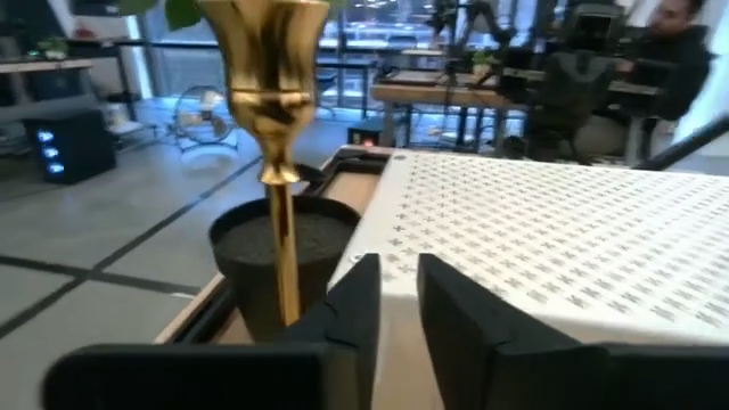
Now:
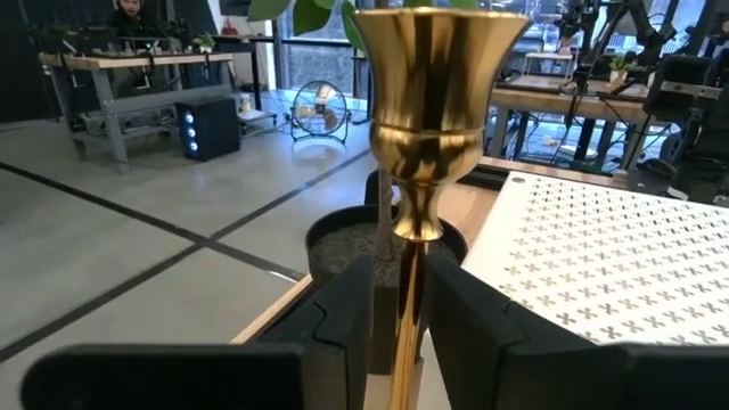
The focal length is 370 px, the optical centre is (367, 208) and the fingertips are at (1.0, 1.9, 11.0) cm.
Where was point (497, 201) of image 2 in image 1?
[382, 176]
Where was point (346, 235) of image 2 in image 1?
[251, 228]
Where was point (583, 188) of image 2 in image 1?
[452, 159]
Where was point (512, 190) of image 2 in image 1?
[394, 167]
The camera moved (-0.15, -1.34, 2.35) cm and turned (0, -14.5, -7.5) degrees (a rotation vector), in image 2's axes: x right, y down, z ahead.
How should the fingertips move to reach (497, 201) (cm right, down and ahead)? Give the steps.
In image 1: (382, 176)
Lens distortion: small
Without the rotation = (382, 176) rotated by (0, 14.5, 7.5) degrees = (483, 183)
Disparity in y = 183 - 201 = -18 px
Pixels from centre = 183 - 208 = -25 px
Depth = (focal length * move down - pixels from centre * move ahead) / disparity = (370 * (-1.34) - (-25) * 2.35) / (-18) = (-495.8 - (-58.75)) / (-18) = -437.05 / (-18) = 24.3 cm
Right of the camera = (x - centre x) * depth / focal length = (497 - 367) * 24.3 / 370 = 8.5 cm
Down from the camera = (y - centre y) * depth / focal length = (201 - 208) * 24.3 / 370 = -0.5 cm
Offset = (right, down, depth) - fingertips = (8.5, -0.5, 24.3) - (1.0, 1.9, 11.0) = (7.5, -2.4, 13.3) cm
Between the fingers? no
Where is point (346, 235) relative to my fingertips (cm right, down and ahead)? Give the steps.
In image 1: (251, 228)
Lens distortion: small
Without the rotation = (251, 228) rotated by (0, 14.5, 7.5) degrees = (346, 218)
Disparity in y = 218 - 235 = -17 px
Pixels from centre = 218 - 208 = 10 px
Depth = (focal length * move down - pixels from centre * move ahead) / disparity = (370 * (-1.34) - 10 * 2.35) / (-17) = (-495.8 - 23.5) / (-17) = -519.3 / (-17) = 30.5 cm
Right of the camera = (x - centre x) * depth / focal length = (346 - 367) * 30.5 / 370 = -1.7 cm
Down from the camera = (y - centre y) * depth / focal length = (235 - 208) * 30.5 / 370 = 2.2 cm
Offset = (right, down, depth) - fingertips = (-1.7, 2.2, 30.5) - (1.0, 1.9, 11.0) = (-2.7, 0.3, 19.5) cm
Between the fingers? no
